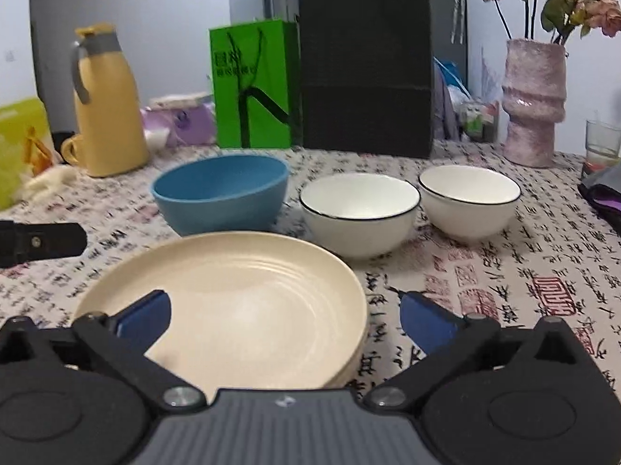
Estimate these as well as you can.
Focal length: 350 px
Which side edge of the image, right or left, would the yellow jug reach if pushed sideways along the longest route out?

Right

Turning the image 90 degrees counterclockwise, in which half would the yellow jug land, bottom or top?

Bottom

